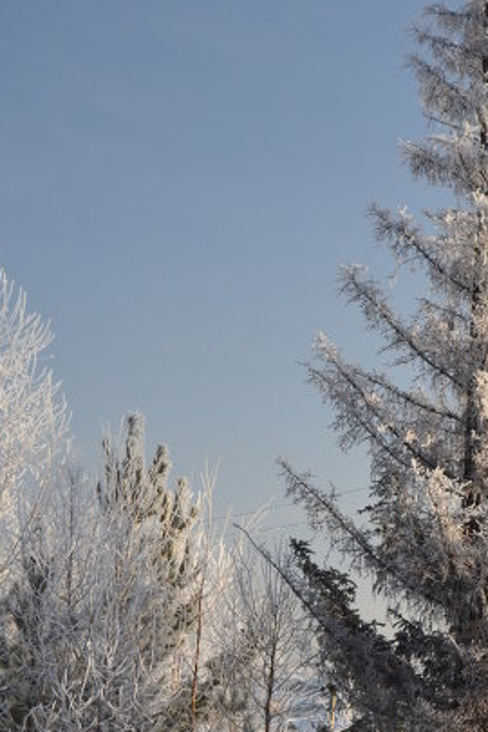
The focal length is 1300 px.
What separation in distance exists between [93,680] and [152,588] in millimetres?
2178

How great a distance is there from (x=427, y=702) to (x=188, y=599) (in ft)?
28.6

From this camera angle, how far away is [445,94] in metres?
17.1

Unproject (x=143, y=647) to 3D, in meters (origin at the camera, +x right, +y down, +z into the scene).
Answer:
(-1.57, 4.44, 20.56)

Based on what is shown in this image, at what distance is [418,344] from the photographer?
1609cm

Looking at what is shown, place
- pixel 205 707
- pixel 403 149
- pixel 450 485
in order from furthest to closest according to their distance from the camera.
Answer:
1. pixel 205 707
2. pixel 403 149
3. pixel 450 485

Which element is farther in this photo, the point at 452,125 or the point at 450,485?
the point at 452,125

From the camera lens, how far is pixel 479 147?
16.7 meters

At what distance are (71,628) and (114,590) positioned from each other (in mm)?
843

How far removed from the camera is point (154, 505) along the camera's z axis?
22.8 m

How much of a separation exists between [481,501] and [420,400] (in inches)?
62.3

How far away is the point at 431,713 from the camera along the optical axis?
1426cm

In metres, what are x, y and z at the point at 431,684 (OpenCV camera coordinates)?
(2.16, 3.67, 14.86)

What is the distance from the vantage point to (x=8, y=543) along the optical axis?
21.8 m

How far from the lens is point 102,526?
20.2 metres

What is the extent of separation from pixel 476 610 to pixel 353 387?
301 centimetres

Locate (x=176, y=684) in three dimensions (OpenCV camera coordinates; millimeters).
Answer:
(-1111, 5238, 21459)

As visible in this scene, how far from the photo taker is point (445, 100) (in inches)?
674

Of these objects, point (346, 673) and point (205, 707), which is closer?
point (346, 673)

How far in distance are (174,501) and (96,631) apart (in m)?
5.61

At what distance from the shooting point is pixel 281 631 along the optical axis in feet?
63.4

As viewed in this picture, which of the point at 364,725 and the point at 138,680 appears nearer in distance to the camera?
the point at 364,725

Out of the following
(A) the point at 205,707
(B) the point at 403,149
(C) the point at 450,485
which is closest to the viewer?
(C) the point at 450,485
